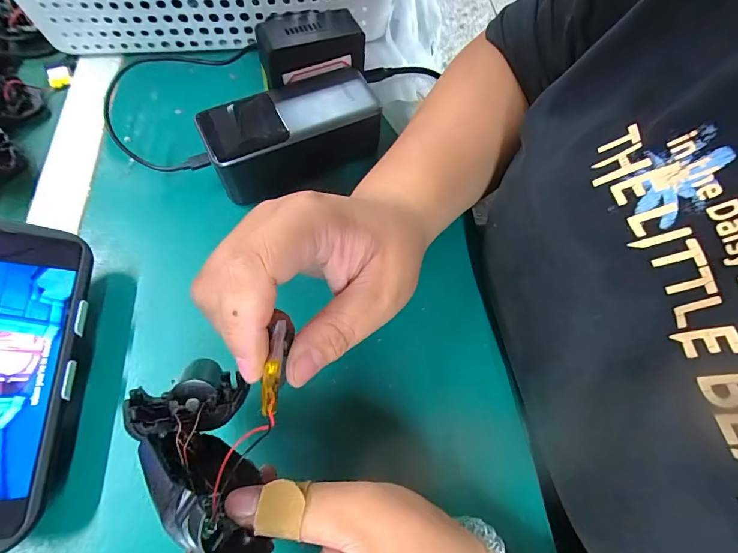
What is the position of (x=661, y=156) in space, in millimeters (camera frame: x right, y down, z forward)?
(125, -51, 165)

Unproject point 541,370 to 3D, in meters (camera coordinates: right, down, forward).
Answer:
(0.097, 0.053, 0.217)

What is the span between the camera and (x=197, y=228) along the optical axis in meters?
0.298

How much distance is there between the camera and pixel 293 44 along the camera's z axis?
0.275 metres

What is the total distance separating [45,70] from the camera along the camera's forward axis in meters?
0.364

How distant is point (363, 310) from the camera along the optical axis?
16.1 cm

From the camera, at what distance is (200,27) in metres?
0.347

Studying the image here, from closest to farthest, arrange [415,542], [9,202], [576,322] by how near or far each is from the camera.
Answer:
[415,542]
[576,322]
[9,202]

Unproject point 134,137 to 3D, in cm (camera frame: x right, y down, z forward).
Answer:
(-20.1, -11.9, 33.1)

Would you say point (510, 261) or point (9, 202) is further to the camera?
point (9, 202)

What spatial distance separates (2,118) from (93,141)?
8.1 cm

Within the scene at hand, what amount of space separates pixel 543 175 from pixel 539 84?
82 millimetres

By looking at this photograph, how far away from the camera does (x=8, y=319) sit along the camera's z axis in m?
0.217

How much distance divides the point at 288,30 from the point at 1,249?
0.232 m

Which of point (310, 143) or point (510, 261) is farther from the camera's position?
point (310, 143)

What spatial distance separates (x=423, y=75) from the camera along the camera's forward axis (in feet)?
1.172

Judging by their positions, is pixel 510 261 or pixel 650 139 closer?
pixel 650 139

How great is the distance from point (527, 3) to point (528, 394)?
266 mm

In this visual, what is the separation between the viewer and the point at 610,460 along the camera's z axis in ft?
0.562

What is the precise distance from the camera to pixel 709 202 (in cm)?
15.3

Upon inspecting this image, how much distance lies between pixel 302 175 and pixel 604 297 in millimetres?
217

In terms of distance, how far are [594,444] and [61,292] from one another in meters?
0.306

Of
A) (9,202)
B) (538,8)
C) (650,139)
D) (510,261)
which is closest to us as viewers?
(650,139)
